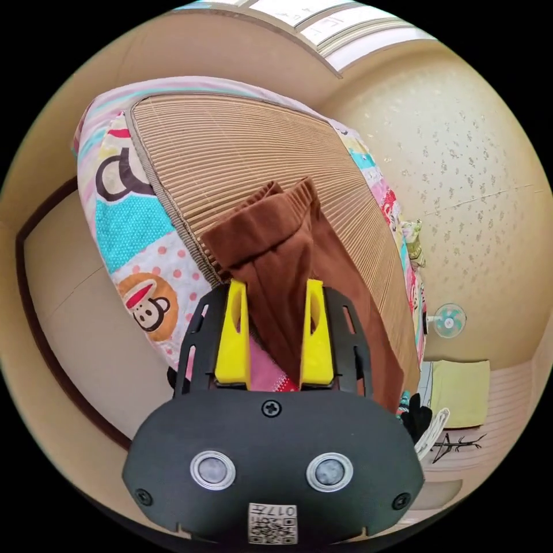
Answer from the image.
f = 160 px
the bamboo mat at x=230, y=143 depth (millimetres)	253
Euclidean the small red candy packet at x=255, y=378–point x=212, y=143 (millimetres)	Not in this picture
